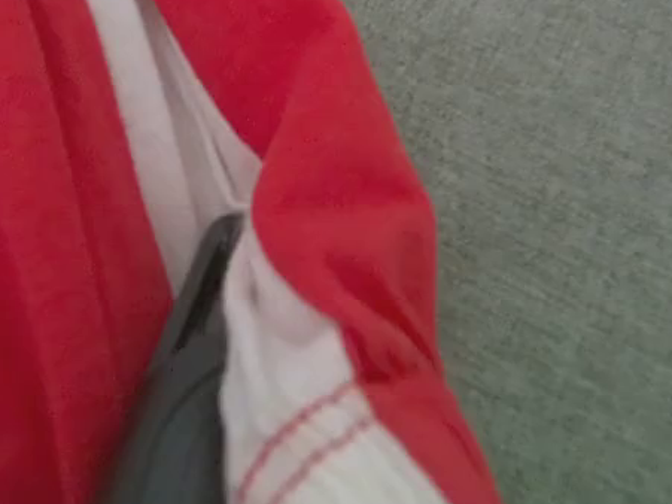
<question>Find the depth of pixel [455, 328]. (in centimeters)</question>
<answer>Roughly 10.9 cm</answer>
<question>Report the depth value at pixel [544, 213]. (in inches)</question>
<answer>Roughly 4.7 in</answer>
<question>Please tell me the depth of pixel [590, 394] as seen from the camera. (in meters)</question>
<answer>Roughly 0.110 m</answer>
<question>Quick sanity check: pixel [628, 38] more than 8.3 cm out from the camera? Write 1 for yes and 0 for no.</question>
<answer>1</answer>
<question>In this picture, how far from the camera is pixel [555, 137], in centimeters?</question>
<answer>Roughly 12.8 cm</answer>
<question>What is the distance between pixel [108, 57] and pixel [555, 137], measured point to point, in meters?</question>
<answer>Roughly 0.075 m</answer>
